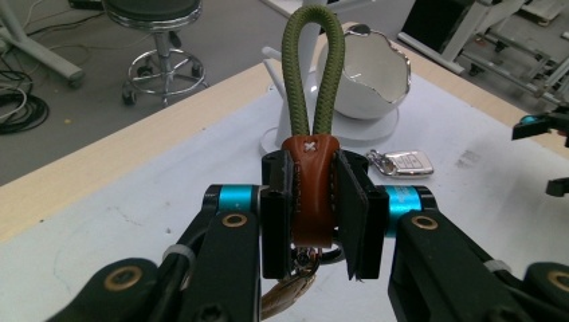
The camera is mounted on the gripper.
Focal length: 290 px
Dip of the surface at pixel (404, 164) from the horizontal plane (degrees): 6
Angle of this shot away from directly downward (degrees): 39
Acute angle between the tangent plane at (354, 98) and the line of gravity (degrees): 9
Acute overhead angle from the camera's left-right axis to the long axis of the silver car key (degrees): 1
